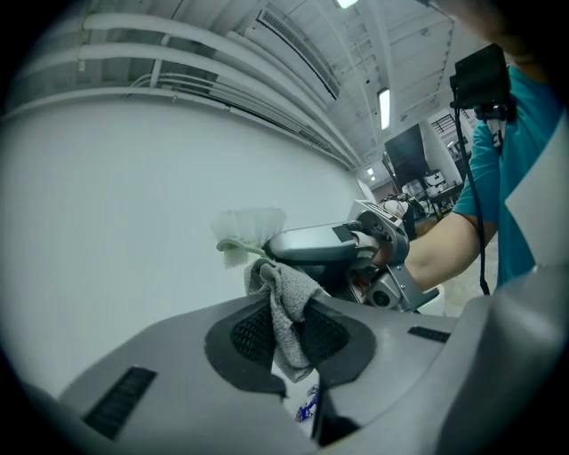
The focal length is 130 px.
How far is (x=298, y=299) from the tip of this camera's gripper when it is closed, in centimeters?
2.5

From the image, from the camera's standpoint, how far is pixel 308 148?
6.006 feet

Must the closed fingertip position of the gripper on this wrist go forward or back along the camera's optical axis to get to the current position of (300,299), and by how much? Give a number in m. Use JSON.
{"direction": "back", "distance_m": 0.025}

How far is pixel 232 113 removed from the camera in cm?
96.0

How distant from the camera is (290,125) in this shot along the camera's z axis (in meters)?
1.402

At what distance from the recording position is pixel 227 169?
0.739 meters

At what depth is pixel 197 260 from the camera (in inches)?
18.36

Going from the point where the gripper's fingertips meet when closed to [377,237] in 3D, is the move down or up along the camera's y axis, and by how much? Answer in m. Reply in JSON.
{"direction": "up", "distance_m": 0.040}

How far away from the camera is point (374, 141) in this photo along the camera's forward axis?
2.678m

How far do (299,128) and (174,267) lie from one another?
1.875m

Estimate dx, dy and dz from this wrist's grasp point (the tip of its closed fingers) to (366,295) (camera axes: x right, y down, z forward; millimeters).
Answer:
(76, 19, 6)

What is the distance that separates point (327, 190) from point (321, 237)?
174.9 cm

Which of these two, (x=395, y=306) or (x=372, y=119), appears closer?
(x=395, y=306)

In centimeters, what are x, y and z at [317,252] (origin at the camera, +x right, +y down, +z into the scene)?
(2.8, 2.4, 11.1)

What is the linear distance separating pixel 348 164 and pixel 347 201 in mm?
1660

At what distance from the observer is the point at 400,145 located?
2.646 meters

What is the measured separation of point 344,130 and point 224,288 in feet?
10.250

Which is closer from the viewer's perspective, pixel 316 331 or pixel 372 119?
pixel 316 331

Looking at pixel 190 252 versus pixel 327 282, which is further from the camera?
pixel 190 252

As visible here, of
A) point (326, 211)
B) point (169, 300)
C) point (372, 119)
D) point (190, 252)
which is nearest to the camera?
point (169, 300)

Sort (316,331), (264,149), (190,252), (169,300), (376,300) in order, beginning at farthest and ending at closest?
1. (264,149)
2. (190,252)
3. (169,300)
4. (376,300)
5. (316,331)

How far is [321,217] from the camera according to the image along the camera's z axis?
1.306m

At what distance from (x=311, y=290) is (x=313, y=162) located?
76.42 inches

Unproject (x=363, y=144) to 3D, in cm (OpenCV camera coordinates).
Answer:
(195.8, -203.3, 279.3)

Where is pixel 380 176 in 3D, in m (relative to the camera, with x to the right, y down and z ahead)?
(3.625, -1.868, 4.340)

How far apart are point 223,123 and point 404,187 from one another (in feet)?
15.123

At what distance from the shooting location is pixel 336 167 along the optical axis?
259.8 centimetres
